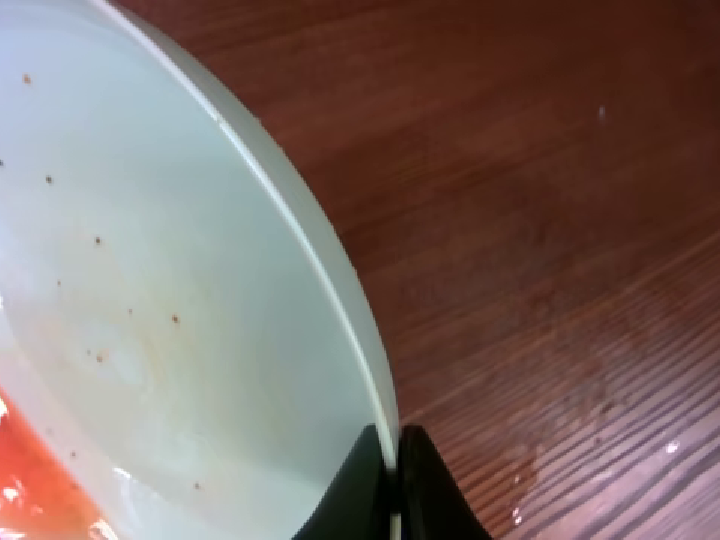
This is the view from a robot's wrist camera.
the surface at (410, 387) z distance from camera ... 302 millimeters
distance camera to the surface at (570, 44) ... 367 millimeters
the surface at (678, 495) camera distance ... 315 millimeters
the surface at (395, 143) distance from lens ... 332 millimeters
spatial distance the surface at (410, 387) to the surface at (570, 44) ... 291 millimeters
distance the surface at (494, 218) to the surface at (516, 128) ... 73 millimeters
